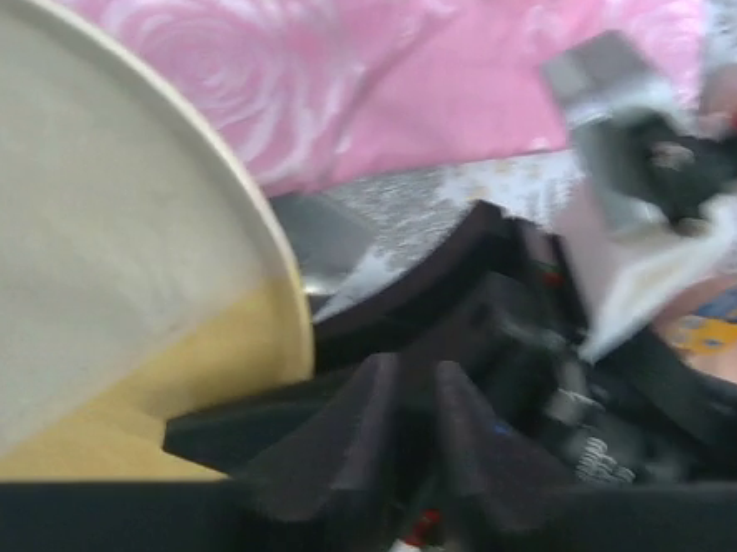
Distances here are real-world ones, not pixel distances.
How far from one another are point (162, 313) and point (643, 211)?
13.6 cm

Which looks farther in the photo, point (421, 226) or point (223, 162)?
point (421, 226)

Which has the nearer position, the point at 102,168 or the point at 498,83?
the point at 102,168

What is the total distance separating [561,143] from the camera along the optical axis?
0.411 metres

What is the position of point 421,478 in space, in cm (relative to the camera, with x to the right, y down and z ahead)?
(1.6, 5.9, 18.8)

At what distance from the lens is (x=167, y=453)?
210mm

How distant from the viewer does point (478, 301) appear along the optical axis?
0.168 meters

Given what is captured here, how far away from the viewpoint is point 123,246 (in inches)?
7.34

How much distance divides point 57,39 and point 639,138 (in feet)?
0.450

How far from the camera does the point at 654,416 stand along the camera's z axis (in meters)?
0.182

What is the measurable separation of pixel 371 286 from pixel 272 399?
0.608ft

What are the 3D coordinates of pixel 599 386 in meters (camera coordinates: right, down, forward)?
(0.064, 0.031, 0.175)

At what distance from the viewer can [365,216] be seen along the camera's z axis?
0.364 m

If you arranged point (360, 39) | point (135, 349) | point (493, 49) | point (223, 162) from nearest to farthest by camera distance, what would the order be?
point (223, 162), point (135, 349), point (360, 39), point (493, 49)

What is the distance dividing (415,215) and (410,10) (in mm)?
111

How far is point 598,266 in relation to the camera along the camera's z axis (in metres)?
0.171

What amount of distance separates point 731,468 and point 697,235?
7.9 centimetres

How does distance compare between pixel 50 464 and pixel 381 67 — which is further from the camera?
pixel 381 67

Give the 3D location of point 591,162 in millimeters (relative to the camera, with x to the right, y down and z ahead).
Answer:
(53, -27, 152)

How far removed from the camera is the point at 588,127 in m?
0.148

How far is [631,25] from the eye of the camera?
439mm

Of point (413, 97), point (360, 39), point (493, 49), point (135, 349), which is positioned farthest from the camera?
point (493, 49)
